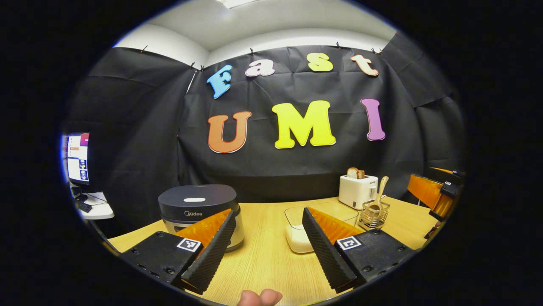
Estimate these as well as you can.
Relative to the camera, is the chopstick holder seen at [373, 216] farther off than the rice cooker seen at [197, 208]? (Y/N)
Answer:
Y
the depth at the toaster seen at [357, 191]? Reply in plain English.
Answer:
It's roughly 44.2 centimeters from the lens.
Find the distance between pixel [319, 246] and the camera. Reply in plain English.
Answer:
Around 7.9 centimeters.
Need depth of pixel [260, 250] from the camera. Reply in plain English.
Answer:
The camera is 26.9 centimeters from pixel [260, 250].
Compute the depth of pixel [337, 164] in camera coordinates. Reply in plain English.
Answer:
Maybe 63.9 centimeters.
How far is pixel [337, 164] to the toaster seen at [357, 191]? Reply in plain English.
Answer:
Close to 22.6 centimeters.
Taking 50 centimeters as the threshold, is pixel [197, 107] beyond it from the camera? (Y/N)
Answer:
Y
